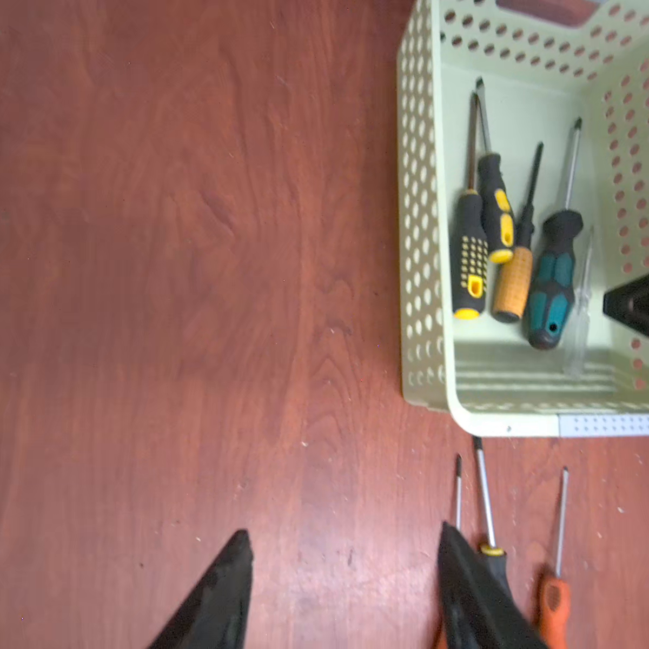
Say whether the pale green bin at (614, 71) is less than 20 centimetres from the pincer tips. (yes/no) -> No.
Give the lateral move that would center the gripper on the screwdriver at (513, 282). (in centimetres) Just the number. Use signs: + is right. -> +13.0
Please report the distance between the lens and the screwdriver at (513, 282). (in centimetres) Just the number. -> 27.9
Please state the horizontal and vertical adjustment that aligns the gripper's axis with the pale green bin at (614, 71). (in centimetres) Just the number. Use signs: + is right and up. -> (+23.4, +13.6)
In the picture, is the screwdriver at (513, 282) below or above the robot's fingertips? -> Above.
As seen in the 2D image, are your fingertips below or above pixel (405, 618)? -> Above.
